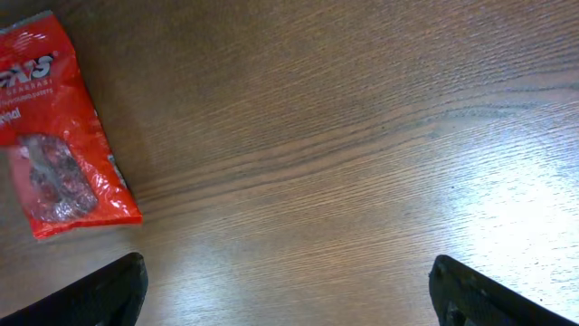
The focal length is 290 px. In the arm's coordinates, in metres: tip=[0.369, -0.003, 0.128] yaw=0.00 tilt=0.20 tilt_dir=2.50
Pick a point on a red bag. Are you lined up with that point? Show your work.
Red bag: at (71, 188)
Going straight down, the gripper lands at: (316, 153)
Error right in the image ~ -0.198 m
Error up in the image ~ -0.031 m
Image right, in the arm's axes = (cos(yaw), sin(yaw)) = (cos(0.00), sin(0.00)) = (1.000, 0.000)
Image up, in the arm's axes = (-sin(yaw), cos(yaw)) = (0.000, 1.000)
Move = error right * image right + error up * image up = -0.198 * (1.000, 0.000) + (-0.031) * (0.000, 1.000) = (-0.198, -0.031) m
New position = tip + move = (0.369, -0.003) + (-0.198, -0.031) = (0.171, -0.034) m
Distance to move = sqrt((-0.198)**2 + (-0.031)**2) = 0.200 m
Lined up (within 0.02 m)? 0.200 >= 0.02, so no
